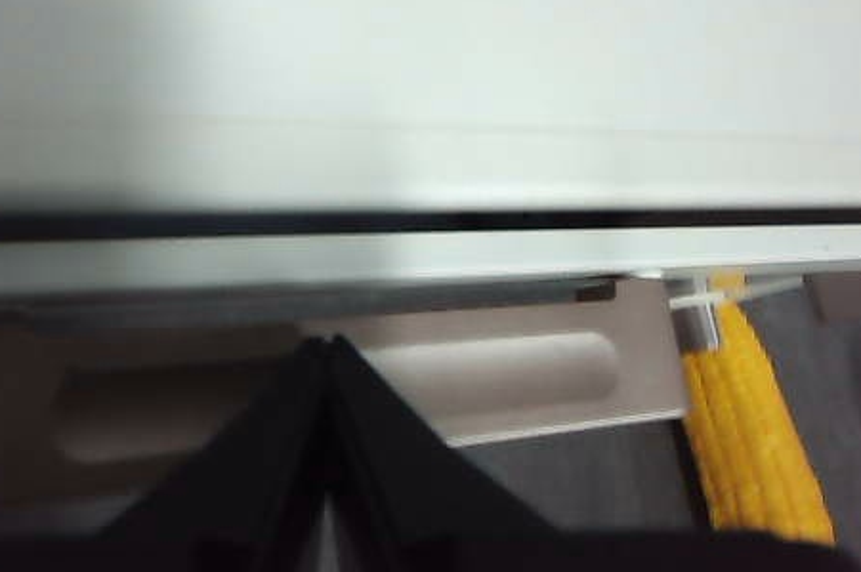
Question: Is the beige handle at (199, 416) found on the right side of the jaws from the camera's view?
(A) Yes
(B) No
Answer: (B)

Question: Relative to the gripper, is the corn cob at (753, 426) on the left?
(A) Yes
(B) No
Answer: (B)

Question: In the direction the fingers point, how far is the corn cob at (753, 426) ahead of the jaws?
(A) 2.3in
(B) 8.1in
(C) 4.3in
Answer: (B)

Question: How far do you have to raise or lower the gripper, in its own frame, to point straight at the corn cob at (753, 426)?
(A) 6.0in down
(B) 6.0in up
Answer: (A)

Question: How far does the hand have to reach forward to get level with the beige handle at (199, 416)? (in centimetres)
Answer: 0.9cm.

